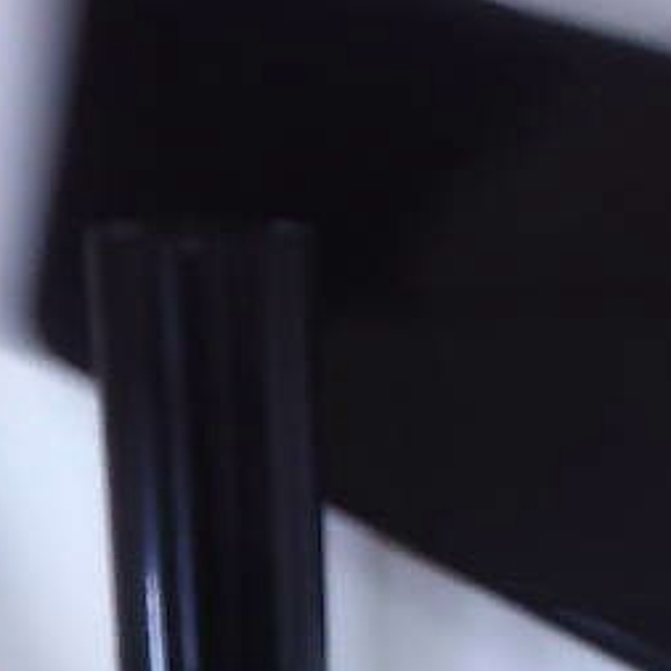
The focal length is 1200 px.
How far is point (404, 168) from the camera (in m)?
0.186
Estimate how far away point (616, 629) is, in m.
0.177
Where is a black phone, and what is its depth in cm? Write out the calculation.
Pixel: (669, 316)
Endpoints: (438, 560), (587, 29)
Span in the image = sqrt((587 - 438)^2 + (560 - 29)^2) = 552 px
Physical span ≈ 8.1 cm
Distance from the camera = focal length * physical span / span in the image = 1200 * 8.1 / 552 = 17.6 cm
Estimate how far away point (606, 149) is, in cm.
16.8
